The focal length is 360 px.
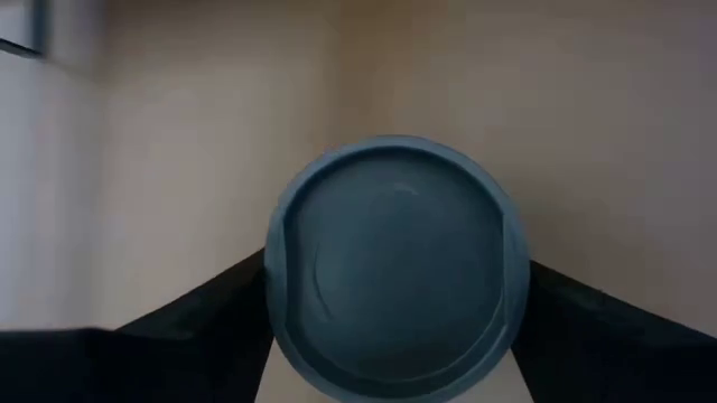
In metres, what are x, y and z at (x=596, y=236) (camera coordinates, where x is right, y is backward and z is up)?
(0.071, -0.109, -0.010)

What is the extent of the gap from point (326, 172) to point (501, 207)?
0.141 ft

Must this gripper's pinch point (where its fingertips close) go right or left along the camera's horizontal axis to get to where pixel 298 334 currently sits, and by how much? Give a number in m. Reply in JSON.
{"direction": "left", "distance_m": 0.026}

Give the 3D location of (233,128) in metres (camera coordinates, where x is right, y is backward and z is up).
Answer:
(-0.051, -0.145, 0.031)

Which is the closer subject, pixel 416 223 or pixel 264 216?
pixel 416 223

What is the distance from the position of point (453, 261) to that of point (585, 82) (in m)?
0.072

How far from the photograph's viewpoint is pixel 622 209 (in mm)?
107

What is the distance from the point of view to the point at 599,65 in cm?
10.9

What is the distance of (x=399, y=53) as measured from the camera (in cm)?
12.7

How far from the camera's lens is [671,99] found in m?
0.104

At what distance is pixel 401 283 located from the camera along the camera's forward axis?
3.60 inches

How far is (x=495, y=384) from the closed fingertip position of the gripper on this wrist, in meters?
0.051

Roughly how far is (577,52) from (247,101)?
11.7 cm

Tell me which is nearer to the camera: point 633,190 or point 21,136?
point 633,190

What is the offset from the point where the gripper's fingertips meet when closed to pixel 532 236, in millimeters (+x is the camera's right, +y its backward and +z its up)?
(44, -4, 9)

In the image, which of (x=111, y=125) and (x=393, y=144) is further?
(x=111, y=125)

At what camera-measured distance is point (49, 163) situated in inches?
6.78

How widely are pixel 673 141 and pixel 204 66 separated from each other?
16.7cm

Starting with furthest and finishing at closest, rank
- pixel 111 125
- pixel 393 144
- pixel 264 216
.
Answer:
1. pixel 111 125
2. pixel 264 216
3. pixel 393 144

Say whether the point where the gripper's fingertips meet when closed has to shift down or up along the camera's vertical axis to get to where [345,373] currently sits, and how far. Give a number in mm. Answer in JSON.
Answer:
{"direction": "down", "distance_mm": 23}

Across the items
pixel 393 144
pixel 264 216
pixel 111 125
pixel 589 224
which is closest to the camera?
pixel 393 144

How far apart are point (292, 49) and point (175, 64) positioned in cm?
5.5

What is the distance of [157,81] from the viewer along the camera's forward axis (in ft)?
0.512

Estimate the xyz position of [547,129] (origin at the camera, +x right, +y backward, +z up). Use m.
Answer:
(0.058, -0.113, 0.024)

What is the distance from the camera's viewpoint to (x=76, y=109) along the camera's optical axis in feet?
0.553

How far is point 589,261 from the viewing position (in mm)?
109
